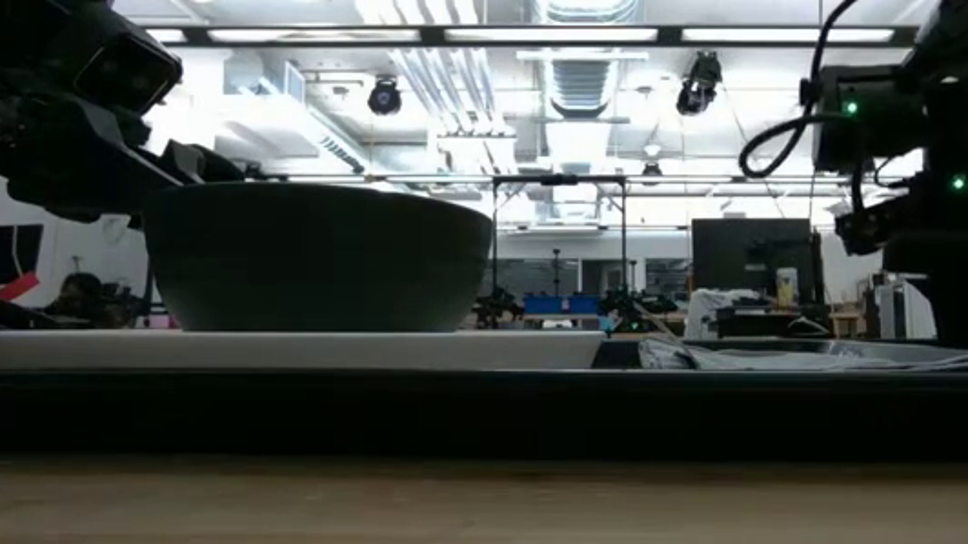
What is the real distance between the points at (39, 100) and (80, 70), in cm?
3.2
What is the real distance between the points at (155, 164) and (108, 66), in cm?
5.8
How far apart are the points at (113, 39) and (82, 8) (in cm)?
7.6
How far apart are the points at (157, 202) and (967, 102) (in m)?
0.501
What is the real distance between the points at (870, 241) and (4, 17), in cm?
58.2
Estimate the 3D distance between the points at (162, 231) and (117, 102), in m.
0.082
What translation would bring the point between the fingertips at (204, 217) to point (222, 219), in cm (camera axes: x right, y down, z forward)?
0.4, 0.0, 1.0
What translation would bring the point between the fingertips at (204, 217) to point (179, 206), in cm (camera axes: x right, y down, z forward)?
-0.5, -0.5, -1.4
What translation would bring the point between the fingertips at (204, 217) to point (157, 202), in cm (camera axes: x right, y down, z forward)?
-1.6, -0.7, -1.4
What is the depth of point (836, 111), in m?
0.422
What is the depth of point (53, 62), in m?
0.335
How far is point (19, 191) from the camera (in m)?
0.297
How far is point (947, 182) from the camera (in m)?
0.411
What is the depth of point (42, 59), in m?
0.372
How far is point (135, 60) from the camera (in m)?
0.347
